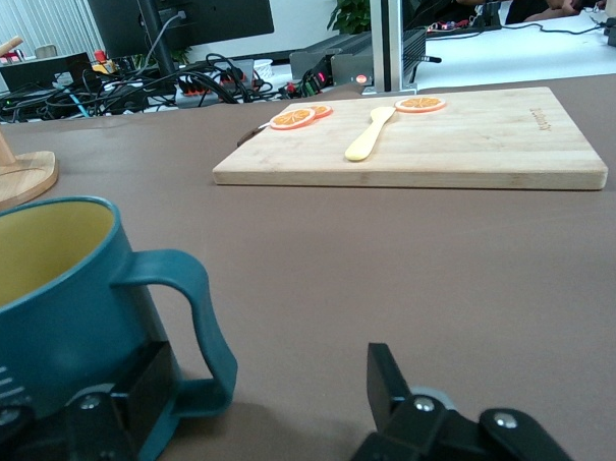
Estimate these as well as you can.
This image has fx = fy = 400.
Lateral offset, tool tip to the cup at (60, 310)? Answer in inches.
Left by 2.3 in
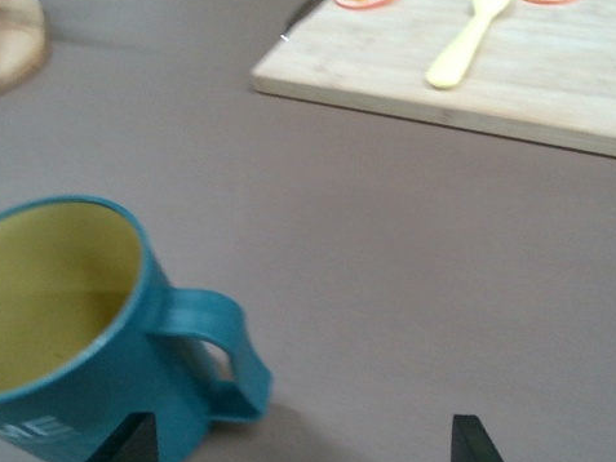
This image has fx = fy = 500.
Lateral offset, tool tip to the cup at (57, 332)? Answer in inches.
Left by 4.5 in
